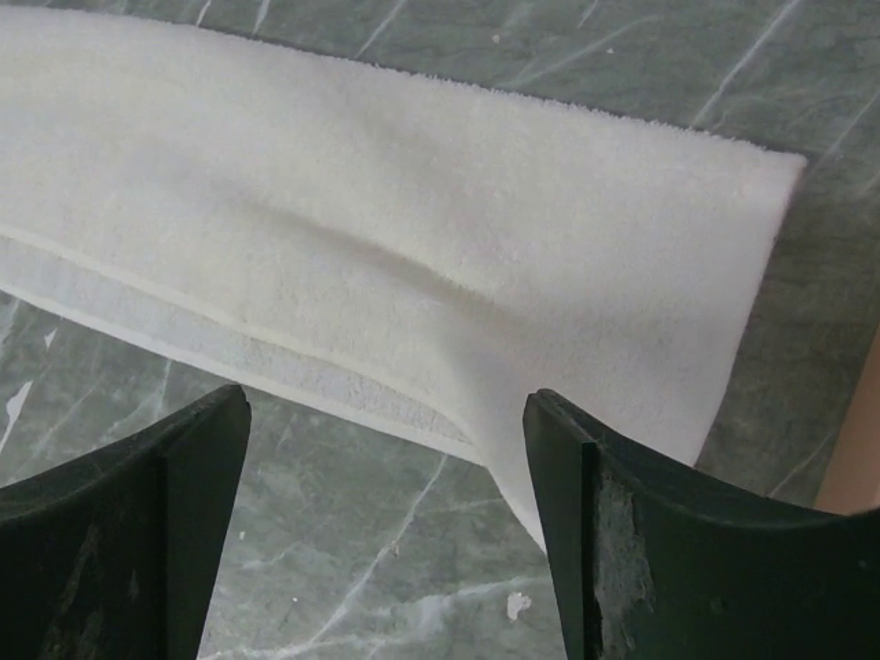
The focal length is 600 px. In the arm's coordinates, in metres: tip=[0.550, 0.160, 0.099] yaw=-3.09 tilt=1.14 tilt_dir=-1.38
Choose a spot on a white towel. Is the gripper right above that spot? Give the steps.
White towel: at (407, 246)
Spot straight below the gripper: (462, 429)
Error right in the picture ≈ -0.021 m
Error up in the picture ≈ 0.076 m
Picture right, in the arm's axes = (cos(yaw), sin(yaw)) = (cos(-3.09), sin(-3.09)) = (-0.999, -0.052)
Picture up, in the arm's axes = (-sin(yaw), cos(yaw)) = (0.052, -0.999)
Move = error right * picture right + error up * picture up = -0.021 * (-0.999, -0.052) + 0.076 * (0.052, -0.999) = (0.025, -0.075) m
New position = tip + move = (0.550, 0.160) + (0.025, -0.075) = (0.575, 0.085) m
Length of the move = sqrt(0.025^2 + (-0.075)^2) = 0.079 m
Lined up (within 0.02 m)? 0.079 >= 0.02, so no
